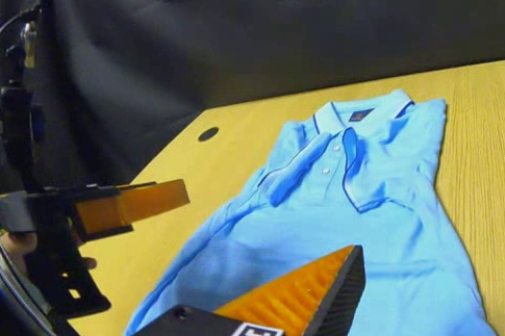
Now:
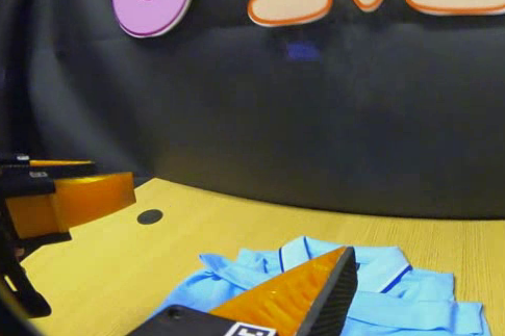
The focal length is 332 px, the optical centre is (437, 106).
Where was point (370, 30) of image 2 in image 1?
out of view
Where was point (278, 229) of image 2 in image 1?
[310, 105]
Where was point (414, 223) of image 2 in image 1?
[418, 76]
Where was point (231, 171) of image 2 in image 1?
[269, 72]
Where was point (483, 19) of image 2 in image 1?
out of view
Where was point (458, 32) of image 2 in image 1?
out of view
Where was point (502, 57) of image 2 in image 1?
out of view
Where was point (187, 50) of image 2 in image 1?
out of view
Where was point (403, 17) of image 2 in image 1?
out of view
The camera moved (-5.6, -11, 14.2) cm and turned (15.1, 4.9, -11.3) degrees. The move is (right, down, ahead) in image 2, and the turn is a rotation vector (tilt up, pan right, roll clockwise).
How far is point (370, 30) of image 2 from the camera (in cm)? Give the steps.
In image 1: out of view, so can't triangulate
Depth by eye ≈ 39.4 cm
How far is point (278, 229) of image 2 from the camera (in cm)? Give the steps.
In image 1: (310, 105)
Lens distortion: too large to triangulate
Depth by eye ≈ 42.8 cm
